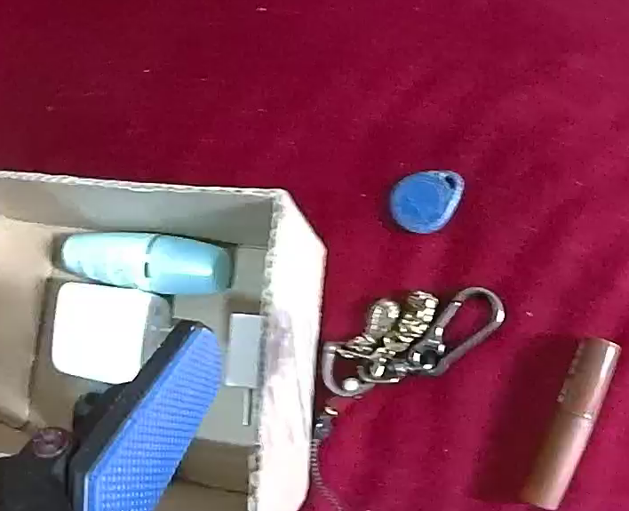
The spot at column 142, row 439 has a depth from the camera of 88 mm.
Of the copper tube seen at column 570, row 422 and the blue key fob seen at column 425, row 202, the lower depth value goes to the copper tube.
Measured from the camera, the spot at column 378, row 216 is 239 mm away.
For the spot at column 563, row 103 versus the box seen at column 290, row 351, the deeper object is the spot at column 563, row 103.
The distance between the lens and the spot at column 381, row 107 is 251 mm.
